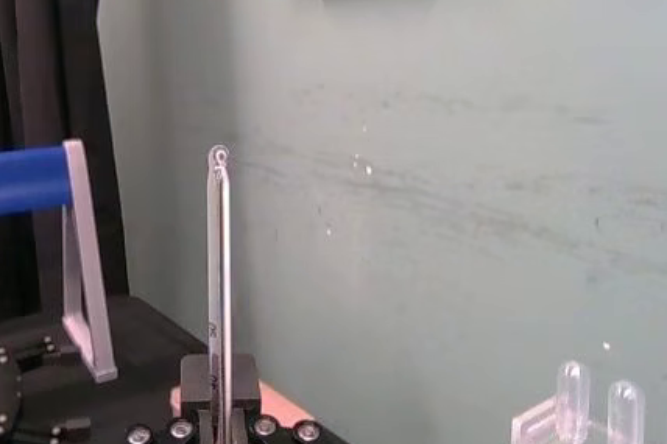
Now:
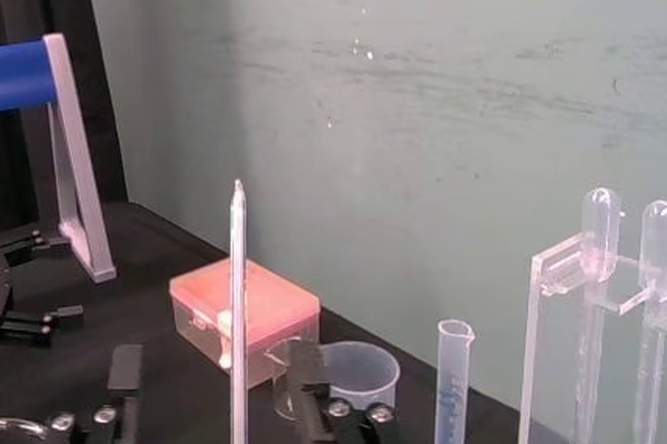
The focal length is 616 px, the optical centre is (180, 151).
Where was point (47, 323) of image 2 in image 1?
[56, 435]
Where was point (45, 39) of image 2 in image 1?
[65, 145]
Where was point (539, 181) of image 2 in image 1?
[529, 306]
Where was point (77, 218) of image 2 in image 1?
[81, 314]
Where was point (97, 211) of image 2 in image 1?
[103, 309]
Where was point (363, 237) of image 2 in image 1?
[359, 344]
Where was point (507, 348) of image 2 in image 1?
out of view
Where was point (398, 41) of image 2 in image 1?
[395, 160]
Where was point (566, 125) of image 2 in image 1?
[553, 255]
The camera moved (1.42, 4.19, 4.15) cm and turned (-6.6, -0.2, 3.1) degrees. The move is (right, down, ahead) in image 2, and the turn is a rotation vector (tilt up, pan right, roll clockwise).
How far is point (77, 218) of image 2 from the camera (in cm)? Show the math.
Match in image 1: (81, 314)
Lens distortion: small
Without the rotation = (81, 314) rotated by (6.6, 0.2, -3.1) degrees = (92, 245)
Shift in y = 245 - 218 = 27 px
Pixels from centre = 245 - 151 = 94 px
Depth = (focal length * move down - pixels from centre * move ahead) / shift = (616 * 4.19 - 94 * 4.15) / 27 = (2581.04 - 390.1) / 27 = 2190.94 / 27 = 81.1 cm
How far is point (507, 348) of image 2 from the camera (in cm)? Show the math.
Match in image 1: out of view, so can't triangulate
Depth: about 75.1 cm
